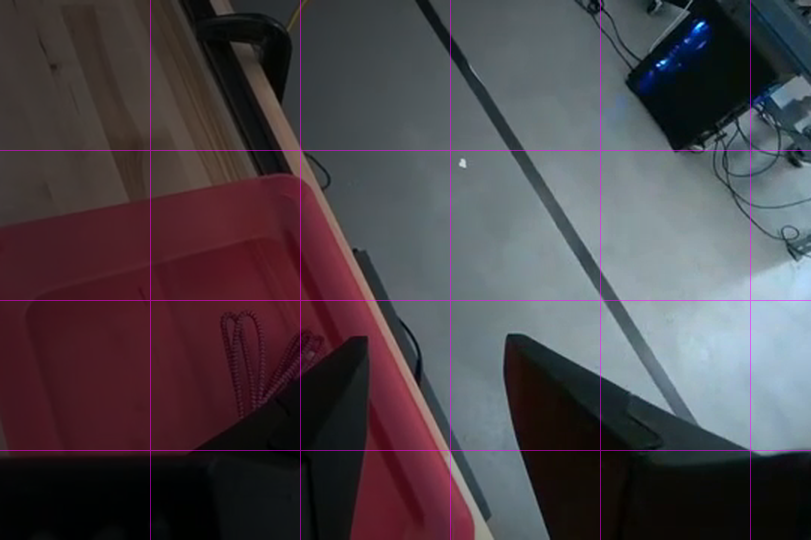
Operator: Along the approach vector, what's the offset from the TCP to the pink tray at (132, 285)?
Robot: 19.9 centimeters
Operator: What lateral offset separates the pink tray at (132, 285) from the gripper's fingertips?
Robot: 18.3 centimeters left
